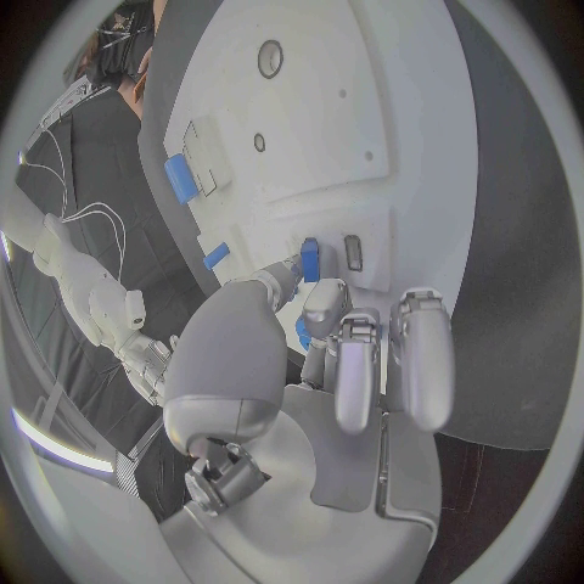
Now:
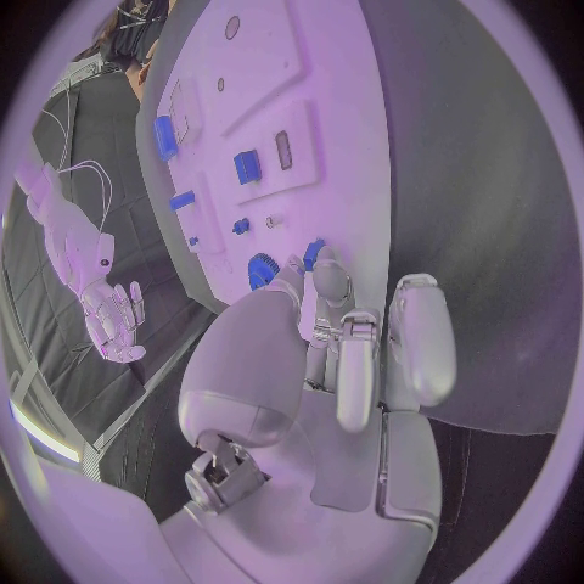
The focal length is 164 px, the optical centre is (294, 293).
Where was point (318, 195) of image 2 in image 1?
[384, 296]
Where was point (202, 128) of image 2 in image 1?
[232, 181]
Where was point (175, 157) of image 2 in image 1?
[197, 201]
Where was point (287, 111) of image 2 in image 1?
[365, 217]
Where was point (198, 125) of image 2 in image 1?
[228, 180]
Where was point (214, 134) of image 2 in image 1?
[251, 194]
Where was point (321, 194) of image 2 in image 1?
[388, 296]
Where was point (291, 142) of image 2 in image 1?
[365, 251]
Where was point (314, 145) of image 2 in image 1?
[391, 261]
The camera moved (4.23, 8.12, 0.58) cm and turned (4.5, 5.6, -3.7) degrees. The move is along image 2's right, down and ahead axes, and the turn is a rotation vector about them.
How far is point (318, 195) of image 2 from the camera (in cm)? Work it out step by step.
In image 1: (384, 296)
Lens distortion: too large to triangulate
Depth ≈ 12.5 cm
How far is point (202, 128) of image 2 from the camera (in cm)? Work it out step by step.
In image 1: (232, 181)
Lens distortion: too large to triangulate
Depth ≈ 15.5 cm
